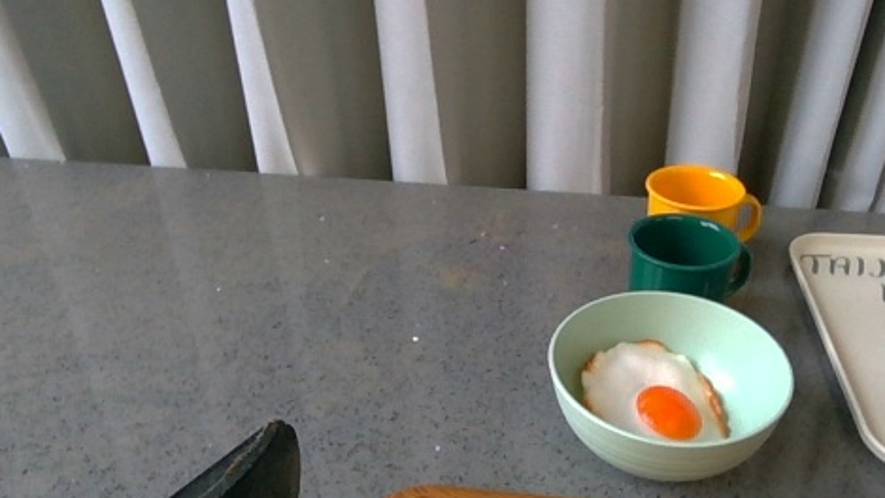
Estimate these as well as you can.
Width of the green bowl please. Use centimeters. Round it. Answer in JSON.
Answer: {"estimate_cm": 13}
